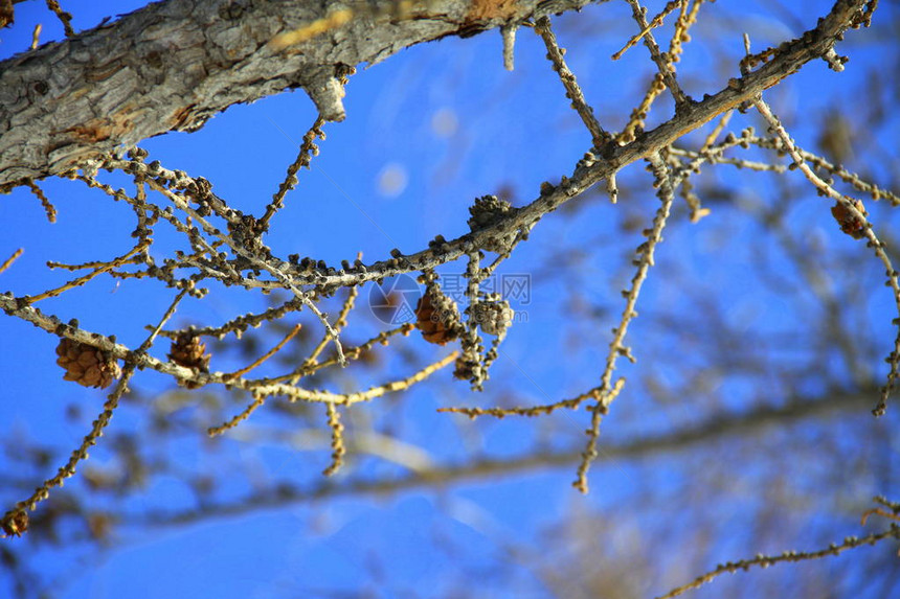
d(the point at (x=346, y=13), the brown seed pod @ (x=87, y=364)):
15.5 cm
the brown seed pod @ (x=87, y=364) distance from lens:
35.5 cm
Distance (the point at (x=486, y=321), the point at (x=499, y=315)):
0.5 cm
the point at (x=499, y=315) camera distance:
35.4 cm
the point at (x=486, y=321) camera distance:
35.5 cm
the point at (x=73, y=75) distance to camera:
31.8 cm
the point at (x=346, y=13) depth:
31.9 cm
